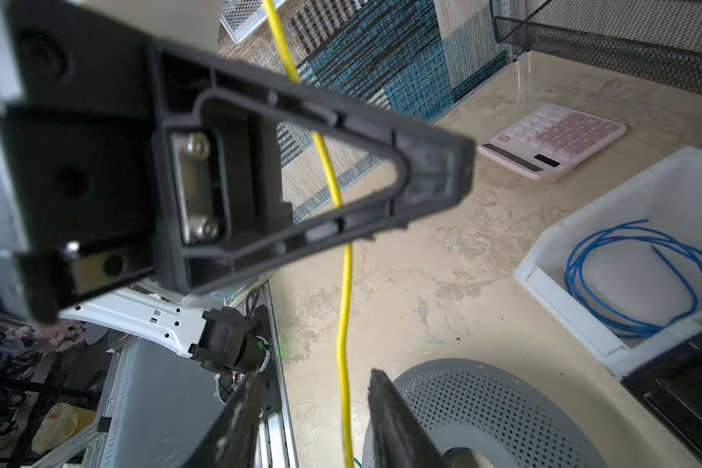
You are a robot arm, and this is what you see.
Carrying the white bin at (628,278) to the grey perforated spool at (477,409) means a horizontal move to the left in the frame.
Along the image's vertical axis, the grey perforated spool is displaced from the white bin at (628,278) in this direction: down.
